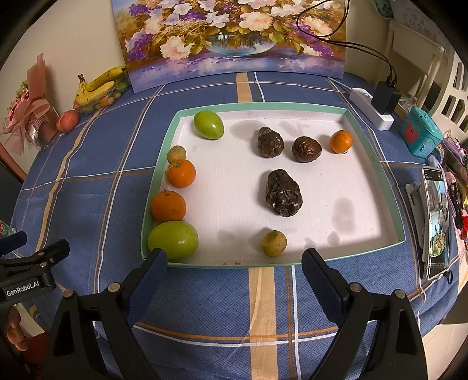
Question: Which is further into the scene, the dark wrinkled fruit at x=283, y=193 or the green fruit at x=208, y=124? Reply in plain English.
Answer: The green fruit is farther.

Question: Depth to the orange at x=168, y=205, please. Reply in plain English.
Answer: It's 17.7 cm away.

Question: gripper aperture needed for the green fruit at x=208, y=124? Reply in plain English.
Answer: I'd put it at 3.6 cm.

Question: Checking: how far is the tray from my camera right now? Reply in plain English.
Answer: Approximately 18.4 cm.

